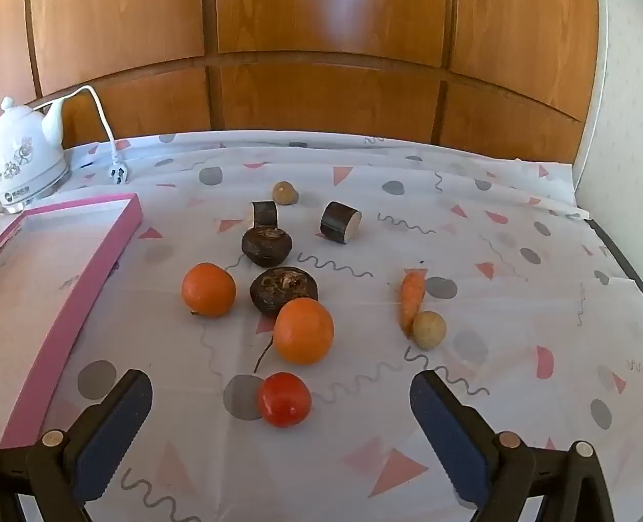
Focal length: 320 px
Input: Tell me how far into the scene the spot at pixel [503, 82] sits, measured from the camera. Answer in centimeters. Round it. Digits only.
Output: 43
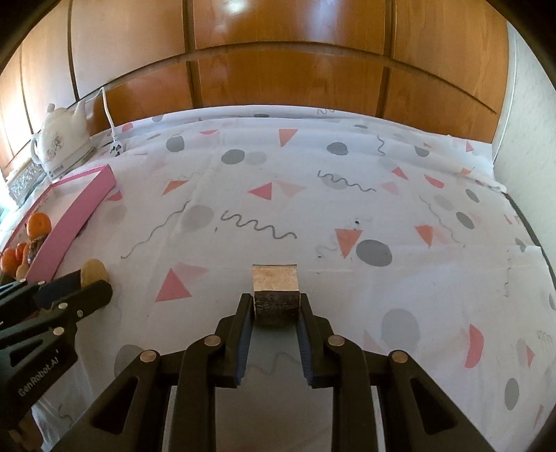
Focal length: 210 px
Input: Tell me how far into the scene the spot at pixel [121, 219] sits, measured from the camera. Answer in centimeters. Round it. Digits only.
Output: 18
